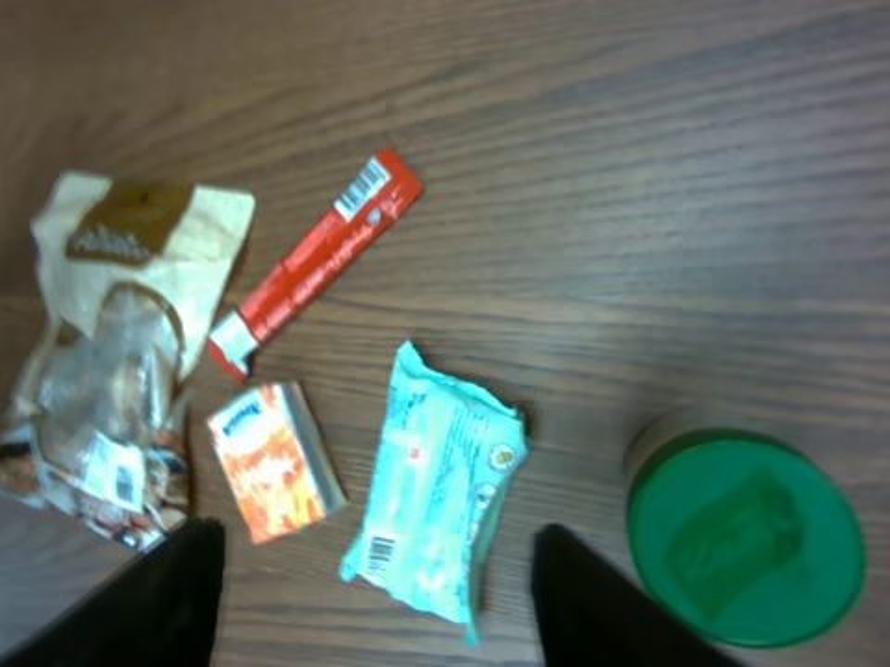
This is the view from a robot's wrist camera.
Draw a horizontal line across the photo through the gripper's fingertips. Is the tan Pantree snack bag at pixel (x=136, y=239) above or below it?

In the photo, the tan Pantree snack bag at pixel (x=136, y=239) is above the gripper's fingertips.

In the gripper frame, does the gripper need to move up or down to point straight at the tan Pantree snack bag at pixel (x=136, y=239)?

You'd move down.

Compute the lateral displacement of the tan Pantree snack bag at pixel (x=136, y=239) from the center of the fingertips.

Roughly 0.149 meters to the left.

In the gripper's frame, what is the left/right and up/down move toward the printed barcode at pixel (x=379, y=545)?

You'd move 0.002 meters to the left and 0.153 meters down.

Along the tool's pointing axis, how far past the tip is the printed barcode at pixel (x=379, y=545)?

Looks like 0.159 meters.

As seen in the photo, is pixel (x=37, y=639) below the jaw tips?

Yes.

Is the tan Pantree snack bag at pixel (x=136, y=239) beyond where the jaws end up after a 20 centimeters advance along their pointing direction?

yes

